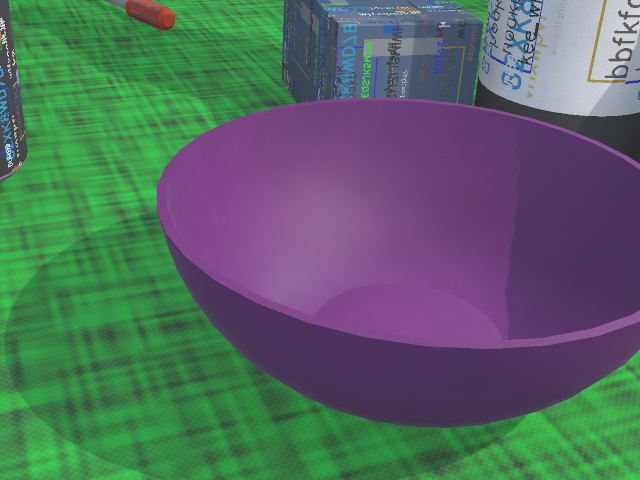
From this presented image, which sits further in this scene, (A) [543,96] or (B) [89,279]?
(A) [543,96]

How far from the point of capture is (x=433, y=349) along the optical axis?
201mm

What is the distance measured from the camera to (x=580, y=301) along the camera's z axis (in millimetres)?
298

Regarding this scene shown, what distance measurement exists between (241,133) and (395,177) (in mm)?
68

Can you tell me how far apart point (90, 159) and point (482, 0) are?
0.44m

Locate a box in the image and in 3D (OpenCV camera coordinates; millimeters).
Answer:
(380,50), at (29, -92, 416)

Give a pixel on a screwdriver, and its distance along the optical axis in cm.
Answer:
[147,12], 61.7 cm

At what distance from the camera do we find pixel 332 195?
342 millimetres

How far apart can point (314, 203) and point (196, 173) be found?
2.33 inches

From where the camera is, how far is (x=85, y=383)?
275mm

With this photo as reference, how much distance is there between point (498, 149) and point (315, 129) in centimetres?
7.2

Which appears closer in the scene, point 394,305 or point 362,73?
point 394,305

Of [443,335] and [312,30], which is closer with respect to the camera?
[443,335]

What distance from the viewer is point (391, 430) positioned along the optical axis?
26.3 cm

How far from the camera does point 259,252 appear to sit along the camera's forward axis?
316mm

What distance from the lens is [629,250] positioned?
29.1 cm

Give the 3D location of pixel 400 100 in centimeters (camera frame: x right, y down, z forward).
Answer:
(3.2, -5.5, 34.3)

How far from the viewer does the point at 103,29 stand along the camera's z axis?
2.017ft

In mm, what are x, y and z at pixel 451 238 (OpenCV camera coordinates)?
(52, -1, 340)
